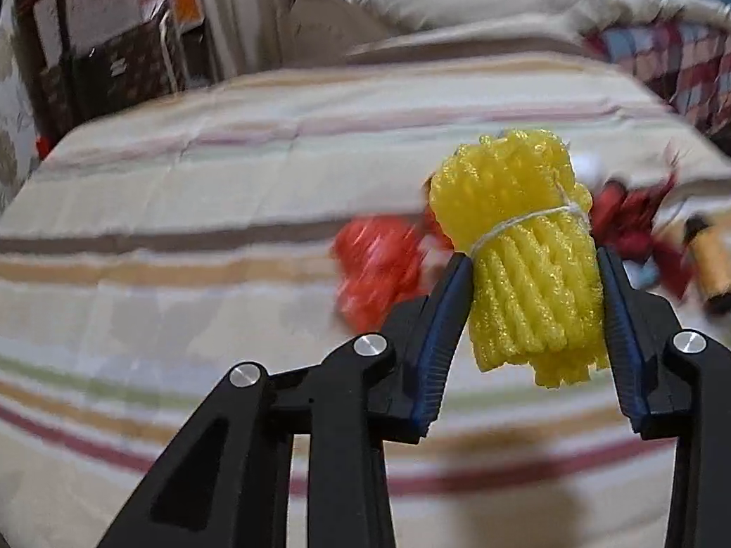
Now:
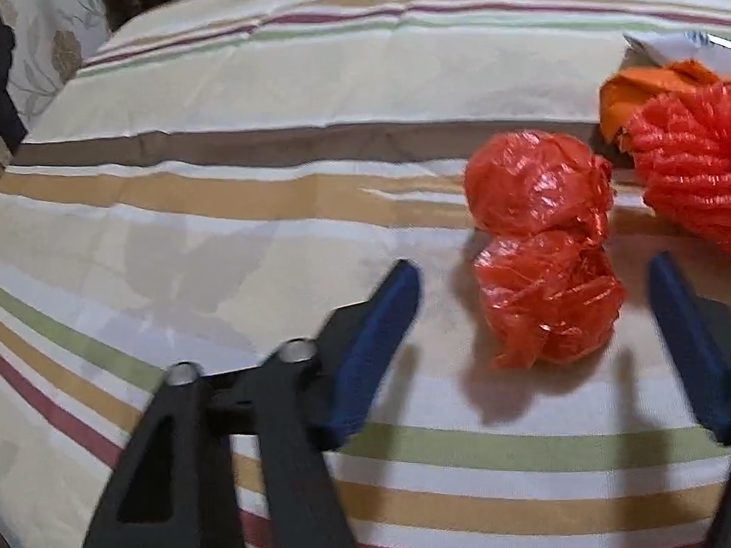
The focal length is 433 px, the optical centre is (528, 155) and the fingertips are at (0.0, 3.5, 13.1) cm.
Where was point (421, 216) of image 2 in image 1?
[316, 279]
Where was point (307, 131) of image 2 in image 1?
[235, 226]
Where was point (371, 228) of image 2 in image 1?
[286, 288]
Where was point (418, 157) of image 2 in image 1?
[311, 241]
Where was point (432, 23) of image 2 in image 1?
[316, 145]
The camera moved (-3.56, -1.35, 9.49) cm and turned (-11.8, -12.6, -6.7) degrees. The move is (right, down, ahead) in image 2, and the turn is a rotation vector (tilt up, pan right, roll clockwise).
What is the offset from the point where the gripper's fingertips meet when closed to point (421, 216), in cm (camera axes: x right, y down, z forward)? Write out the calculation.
In image 1: (316, 279)
Lens distortion: too large to triangulate
Depth ≈ 16.5 cm
Right of the camera = (x − centre x) × depth / focal length = (421 − 528) × 16.5 / 433 = -4.1 cm
Down from the camera = (y − centre y) × depth / focal length = (216 − 155) × 16.5 / 433 = 2.3 cm
From the fingertips = (right, down, depth) − fingertips = (-4.1, 2.3, 16.5) − (0.0, 3.5, 13.1) = (-4.1, -1.2, 3.4) cm
Between the fingers? no
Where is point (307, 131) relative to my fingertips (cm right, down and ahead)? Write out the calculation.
In image 1: (235, 226)
Lens distortion: too large to triangulate
Depth ≈ 19.8 cm
Right of the camera ≈ -11.2 cm
Down from the camera ≈ -1.2 cm
From the fingertips = (right, down, depth) − fingertips = (-11.2, -1.2, 19.8) − (0.0, 3.5, 13.1) = (-11.2, -4.7, 6.7) cm
Between the fingers? no
